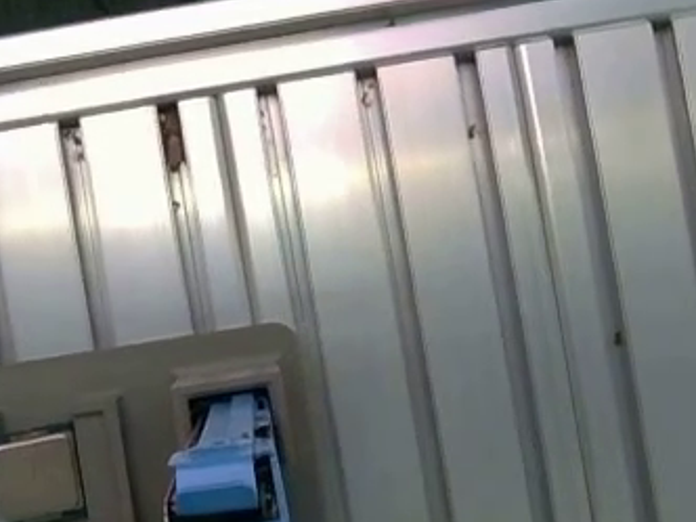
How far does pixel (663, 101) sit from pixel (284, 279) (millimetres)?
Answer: 167
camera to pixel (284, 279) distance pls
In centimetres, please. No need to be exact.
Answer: 33
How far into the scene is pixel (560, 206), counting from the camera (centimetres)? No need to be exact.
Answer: 34
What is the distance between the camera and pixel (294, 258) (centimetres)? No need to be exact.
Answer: 33
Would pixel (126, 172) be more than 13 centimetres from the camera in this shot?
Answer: yes
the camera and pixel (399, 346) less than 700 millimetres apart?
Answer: yes
